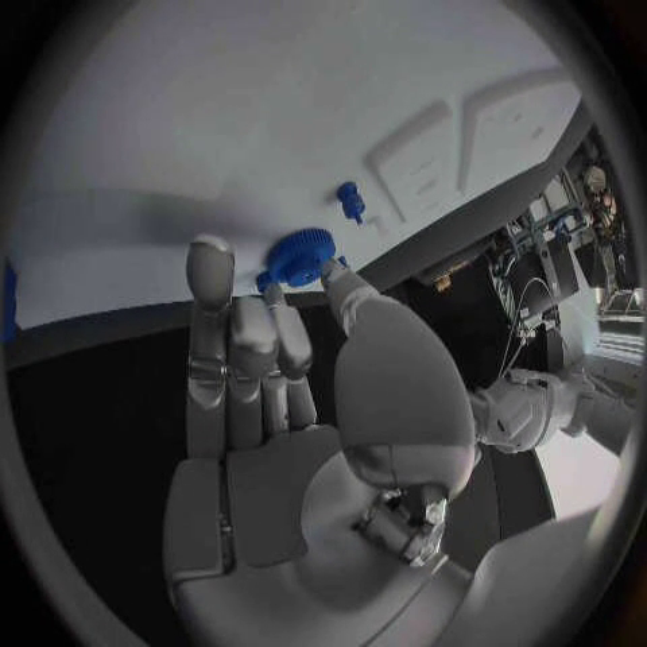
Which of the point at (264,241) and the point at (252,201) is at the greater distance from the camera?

The point at (264,241).

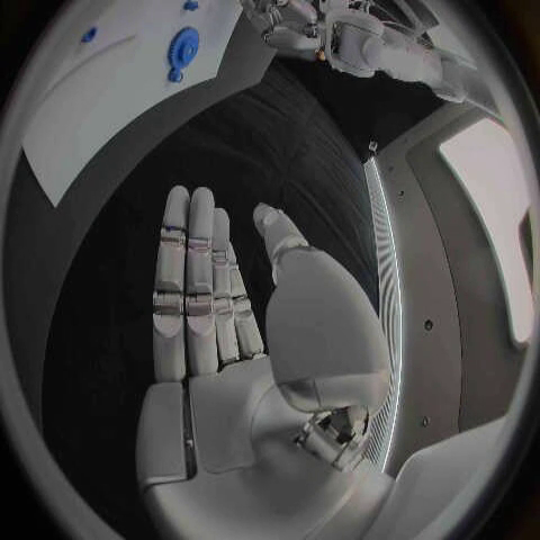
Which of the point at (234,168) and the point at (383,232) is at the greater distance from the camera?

The point at (383,232).

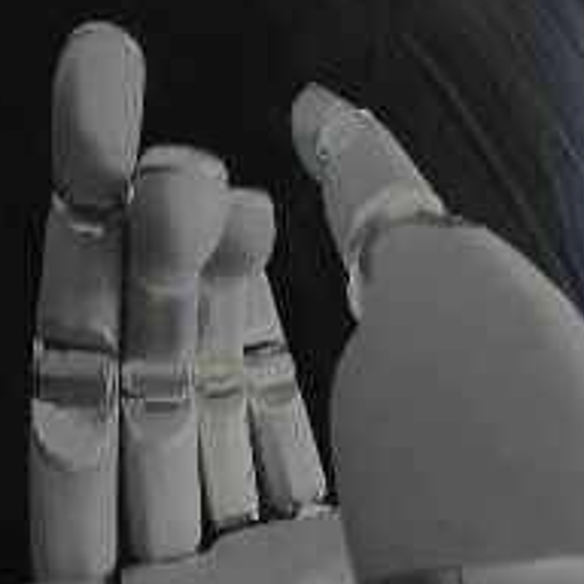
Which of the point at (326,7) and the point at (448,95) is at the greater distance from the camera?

The point at (448,95).

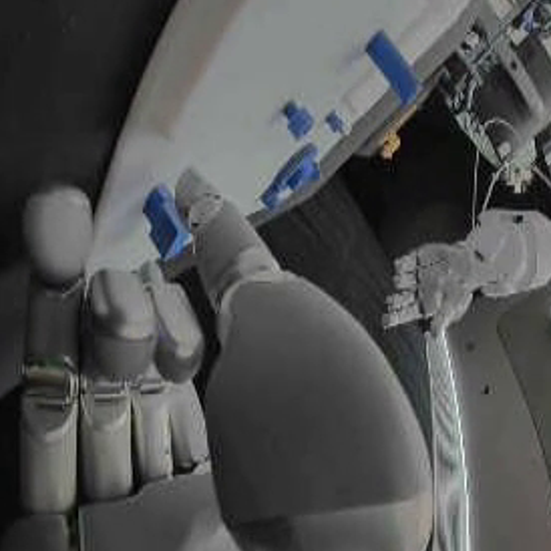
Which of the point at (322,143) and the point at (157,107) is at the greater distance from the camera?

The point at (322,143).

